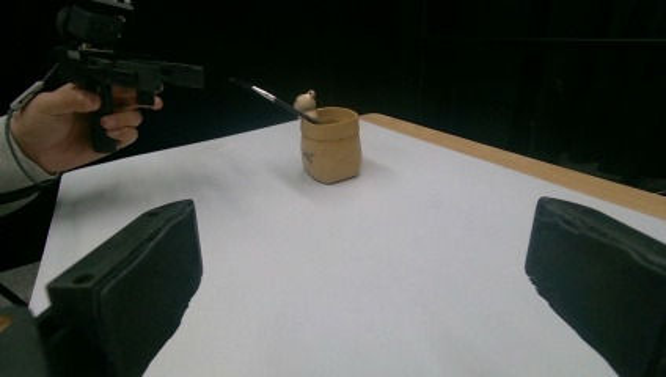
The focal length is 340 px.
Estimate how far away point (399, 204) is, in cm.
37.2
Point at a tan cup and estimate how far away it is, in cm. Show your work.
Pixel: (332, 157)
Edges: (302, 145), (360, 145)
Apparent span = 360 − 302 = 58 px
Actual span ≈ 7.2 cm
Depth = focal length × actual span / apparent span = 340 × 7.2 / 58 = 42.2 cm
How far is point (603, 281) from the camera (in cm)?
6.4
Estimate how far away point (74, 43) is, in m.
0.34
